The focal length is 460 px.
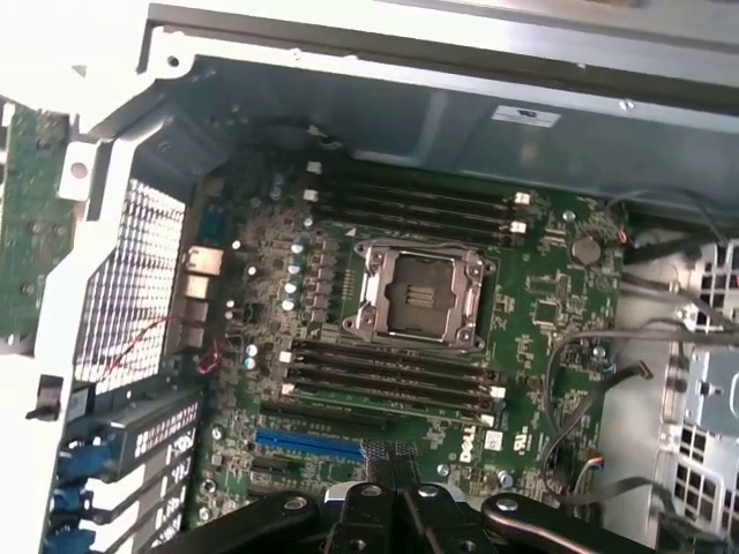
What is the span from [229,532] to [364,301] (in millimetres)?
247

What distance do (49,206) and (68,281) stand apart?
0.168m

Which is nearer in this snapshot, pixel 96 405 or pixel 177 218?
pixel 96 405

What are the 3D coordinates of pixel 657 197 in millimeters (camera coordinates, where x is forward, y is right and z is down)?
(313, 201, -59)

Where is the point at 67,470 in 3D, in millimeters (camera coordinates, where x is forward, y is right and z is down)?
(207, -139, 87)

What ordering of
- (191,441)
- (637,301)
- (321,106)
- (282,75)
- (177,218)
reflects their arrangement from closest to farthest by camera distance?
(282,75) → (321,106) → (177,218) → (191,441) → (637,301)

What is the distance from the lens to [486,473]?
32.6cm

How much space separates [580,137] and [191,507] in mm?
354

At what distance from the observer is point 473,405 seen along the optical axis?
324 millimetres

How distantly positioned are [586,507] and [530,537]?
0.945 ft

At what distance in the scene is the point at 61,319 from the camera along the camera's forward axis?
0.184 meters

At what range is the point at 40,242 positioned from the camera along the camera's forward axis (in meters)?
0.307

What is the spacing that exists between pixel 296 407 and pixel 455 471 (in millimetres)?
124

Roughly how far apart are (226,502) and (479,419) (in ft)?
0.632

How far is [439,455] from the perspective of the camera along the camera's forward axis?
328 millimetres

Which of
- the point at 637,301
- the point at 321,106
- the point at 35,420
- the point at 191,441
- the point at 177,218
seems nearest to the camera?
the point at 35,420

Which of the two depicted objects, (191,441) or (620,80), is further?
(191,441)

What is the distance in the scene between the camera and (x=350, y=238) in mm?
335

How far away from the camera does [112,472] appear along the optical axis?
22.1 cm

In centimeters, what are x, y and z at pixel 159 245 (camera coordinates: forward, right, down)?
(27.4, -12.6, -2.2)

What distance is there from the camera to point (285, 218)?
1.105ft

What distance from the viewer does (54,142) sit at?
308 millimetres

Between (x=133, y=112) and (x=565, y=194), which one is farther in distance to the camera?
(x=565, y=194)
